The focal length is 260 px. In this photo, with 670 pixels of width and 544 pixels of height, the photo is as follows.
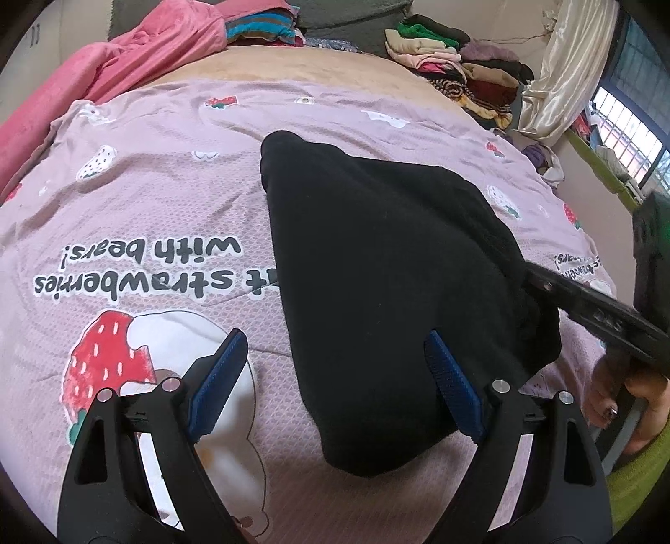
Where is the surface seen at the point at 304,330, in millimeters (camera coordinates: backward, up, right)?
(-132, -34, -16)

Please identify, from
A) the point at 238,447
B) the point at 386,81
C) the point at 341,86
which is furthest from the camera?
the point at 386,81

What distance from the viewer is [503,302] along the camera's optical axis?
15.6 cm

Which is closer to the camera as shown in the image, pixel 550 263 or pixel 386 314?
pixel 386 314

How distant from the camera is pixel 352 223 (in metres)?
0.161

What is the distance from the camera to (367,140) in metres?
0.331

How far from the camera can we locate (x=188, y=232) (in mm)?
180

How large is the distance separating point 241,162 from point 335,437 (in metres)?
0.256

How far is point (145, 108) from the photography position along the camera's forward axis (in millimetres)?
294

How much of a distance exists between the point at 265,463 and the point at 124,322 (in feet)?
0.422

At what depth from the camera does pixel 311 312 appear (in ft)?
0.444

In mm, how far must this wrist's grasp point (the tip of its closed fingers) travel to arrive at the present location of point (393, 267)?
52

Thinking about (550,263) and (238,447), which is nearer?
(238,447)

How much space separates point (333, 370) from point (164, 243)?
0.517 feet

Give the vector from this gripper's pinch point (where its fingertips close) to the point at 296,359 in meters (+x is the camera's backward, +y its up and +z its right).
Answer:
(-0.005, -0.017, -0.021)

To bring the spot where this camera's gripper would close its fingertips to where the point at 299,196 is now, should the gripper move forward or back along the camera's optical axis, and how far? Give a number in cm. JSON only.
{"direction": "forward", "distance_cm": 3.8}

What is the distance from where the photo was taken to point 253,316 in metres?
0.159

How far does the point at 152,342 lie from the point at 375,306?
141 mm

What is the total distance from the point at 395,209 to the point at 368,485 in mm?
182

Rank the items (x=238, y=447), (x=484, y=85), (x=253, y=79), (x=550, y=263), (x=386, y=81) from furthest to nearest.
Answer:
(x=484, y=85), (x=386, y=81), (x=253, y=79), (x=550, y=263), (x=238, y=447)

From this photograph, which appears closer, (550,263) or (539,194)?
(550,263)

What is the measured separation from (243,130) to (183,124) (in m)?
0.094

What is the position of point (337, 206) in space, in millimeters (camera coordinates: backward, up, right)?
(-167, 40, 2)

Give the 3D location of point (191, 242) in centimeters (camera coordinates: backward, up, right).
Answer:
(-17.6, 1.9, -11.0)

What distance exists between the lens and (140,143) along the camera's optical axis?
0.225m

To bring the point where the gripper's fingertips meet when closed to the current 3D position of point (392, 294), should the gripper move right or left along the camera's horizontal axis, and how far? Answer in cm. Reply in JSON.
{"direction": "right", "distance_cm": 3.2}

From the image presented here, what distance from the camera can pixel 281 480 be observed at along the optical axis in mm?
101
